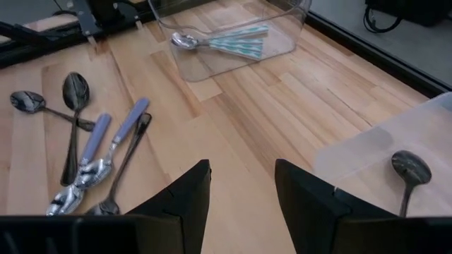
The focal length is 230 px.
How should I move — left/right, up/down — so the gripper aims at the dark spoon at (409, 169)? Tell me briefly.
I'd say 203 mm to the right and 81 mm down.

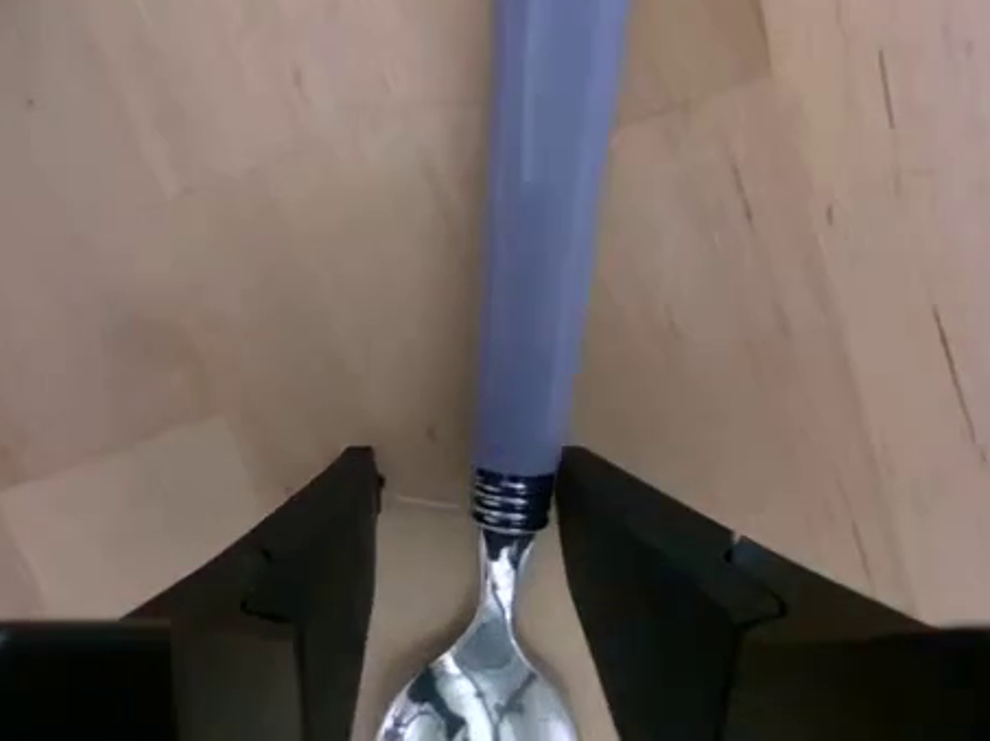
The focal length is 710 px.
How should I move — left/right, up/down — so the gripper aims at the blue-handled spoon at (545, 283)? Tell me briefly.
I'd say 7 mm to the right and 32 mm up.

